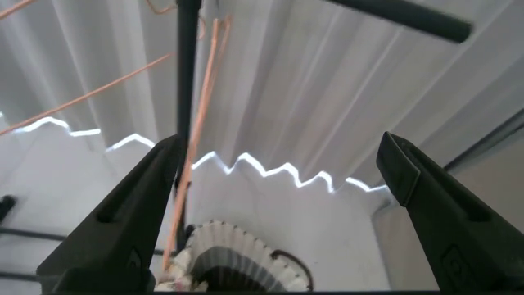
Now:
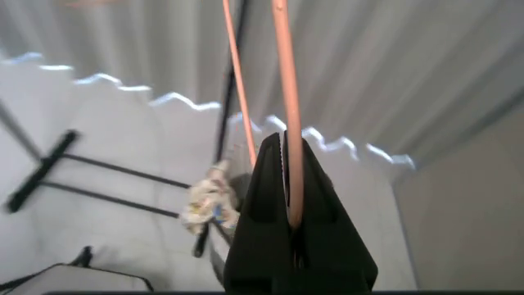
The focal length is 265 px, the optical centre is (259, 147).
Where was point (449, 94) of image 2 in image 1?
[426, 130]
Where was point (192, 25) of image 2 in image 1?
[145, 70]
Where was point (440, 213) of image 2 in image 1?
[423, 255]
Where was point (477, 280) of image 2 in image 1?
out of view
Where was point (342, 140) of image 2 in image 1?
[319, 174]
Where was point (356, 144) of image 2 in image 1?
[334, 177]
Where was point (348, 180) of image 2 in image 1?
[327, 218]
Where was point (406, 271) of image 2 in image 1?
out of view
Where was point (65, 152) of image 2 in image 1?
[1, 223]
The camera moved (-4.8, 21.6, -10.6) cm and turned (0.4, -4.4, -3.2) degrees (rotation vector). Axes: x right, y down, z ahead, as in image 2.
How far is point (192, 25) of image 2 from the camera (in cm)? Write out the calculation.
In image 1: (145, 70)
Lens distortion: small
Corrected for the turn = (145, 70) rotated by (-0.4, 4.4, 3.2) degrees = (173, 69)
Parallax in y = 69 - 25 = 44 px
Pixels from centre = 69 - 147 = -78 px
Depth = (focal length * move down - pixels from centre * move ahead) / parallax = (265 * 21.6 - (-78) * (-10.6)) / 44 = (5724 - 826.8) / 44 = 4897.2 / 44 = 111.3 cm
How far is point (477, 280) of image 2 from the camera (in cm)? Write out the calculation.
In image 1: out of view, so can't triangulate
Estimated depth: about 92.9 cm
